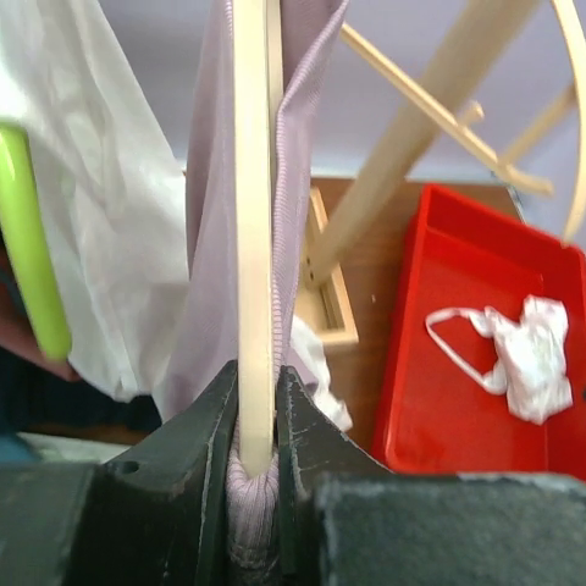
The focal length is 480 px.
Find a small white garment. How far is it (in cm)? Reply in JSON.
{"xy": [529, 372], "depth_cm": 63.6}
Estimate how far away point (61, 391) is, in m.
0.444
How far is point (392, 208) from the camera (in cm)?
78.3
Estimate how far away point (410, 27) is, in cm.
60.2
